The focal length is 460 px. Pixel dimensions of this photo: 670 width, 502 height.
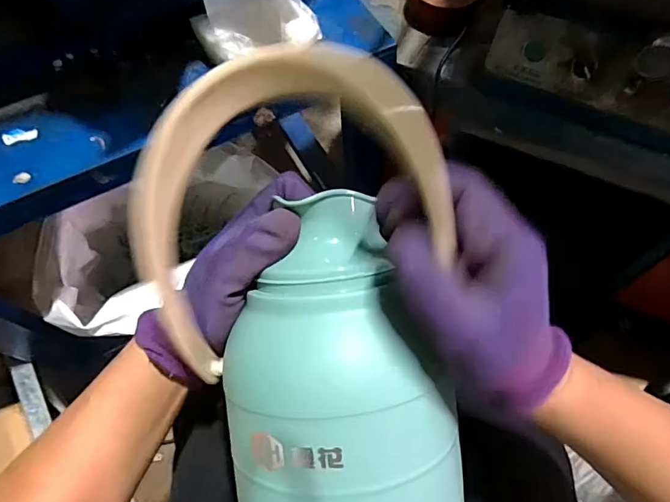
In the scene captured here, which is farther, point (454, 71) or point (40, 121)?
point (454, 71)

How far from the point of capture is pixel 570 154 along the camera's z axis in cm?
62.7

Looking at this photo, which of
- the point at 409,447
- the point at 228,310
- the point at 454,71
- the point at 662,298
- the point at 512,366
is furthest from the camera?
the point at 662,298

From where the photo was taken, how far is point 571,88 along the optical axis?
547 millimetres

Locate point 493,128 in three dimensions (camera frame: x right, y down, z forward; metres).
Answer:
(0.228, -0.176, 0.641)

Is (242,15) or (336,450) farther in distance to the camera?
(242,15)

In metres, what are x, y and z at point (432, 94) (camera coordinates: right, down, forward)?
(0.138, -0.220, 0.631)

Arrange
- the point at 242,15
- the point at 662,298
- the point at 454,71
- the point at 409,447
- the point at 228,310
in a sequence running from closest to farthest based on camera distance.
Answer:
1. the point at 409,447
2. the point at 228,310
3. the point at 242,15
4. the point at 454,71
5. the point at 662,298

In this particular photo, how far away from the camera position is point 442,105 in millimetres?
638

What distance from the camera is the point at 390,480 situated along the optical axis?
249mm

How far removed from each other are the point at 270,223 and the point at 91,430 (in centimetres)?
16.5

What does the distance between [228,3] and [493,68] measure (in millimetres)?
330

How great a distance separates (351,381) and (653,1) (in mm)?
497

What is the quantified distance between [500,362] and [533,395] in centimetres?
2.9

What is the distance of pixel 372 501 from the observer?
247mm

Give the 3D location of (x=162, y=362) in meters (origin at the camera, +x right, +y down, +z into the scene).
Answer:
(-0.107, 0.070, 0.297)

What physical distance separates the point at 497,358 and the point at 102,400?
234 millimetres

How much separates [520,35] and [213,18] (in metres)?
0.36

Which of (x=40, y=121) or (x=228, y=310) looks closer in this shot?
(x=228, y=310)

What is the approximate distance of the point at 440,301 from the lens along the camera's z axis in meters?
0.21

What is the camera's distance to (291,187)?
12.01 inches

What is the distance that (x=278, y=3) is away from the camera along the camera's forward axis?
510 mm

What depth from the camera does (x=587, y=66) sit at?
522 millimetres
